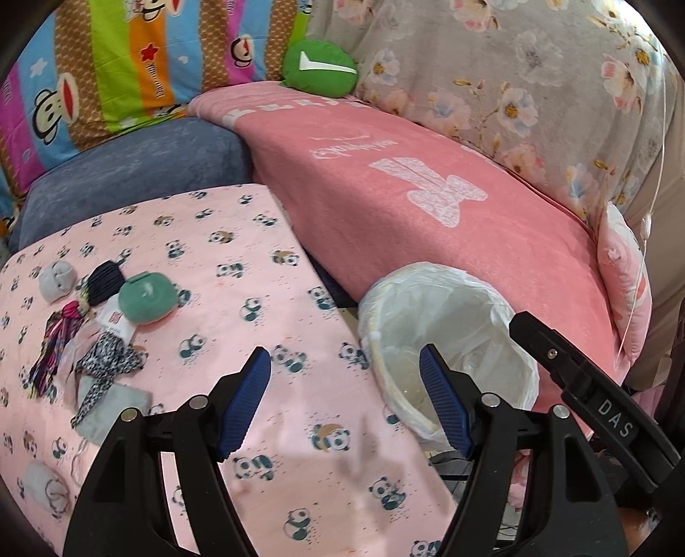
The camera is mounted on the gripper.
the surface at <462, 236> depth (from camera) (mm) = 405
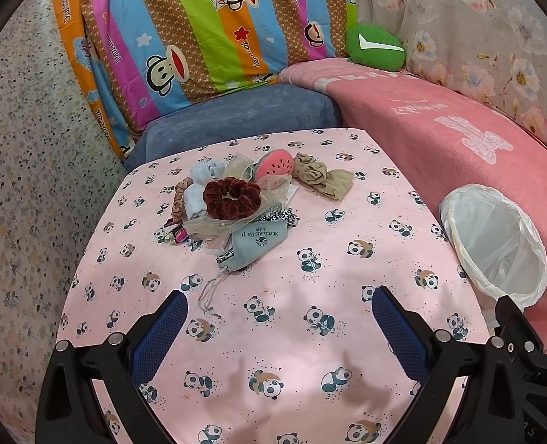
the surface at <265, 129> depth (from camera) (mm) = 712
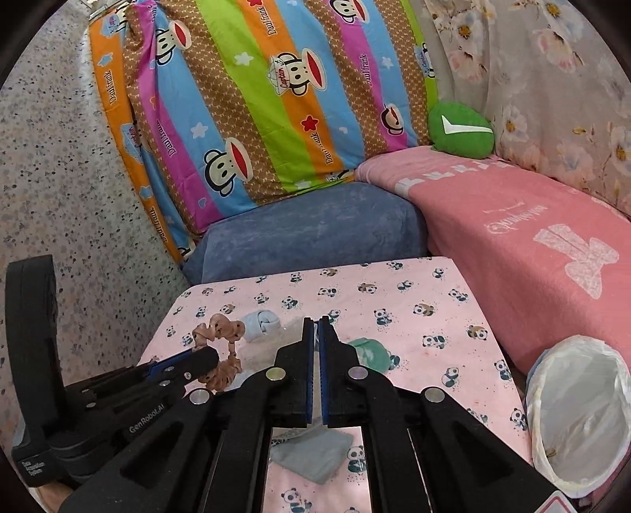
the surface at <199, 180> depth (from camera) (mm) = 807
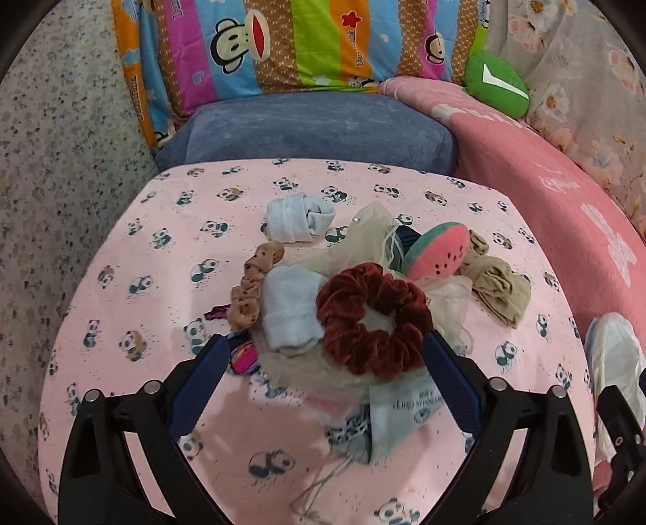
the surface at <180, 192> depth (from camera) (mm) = 323
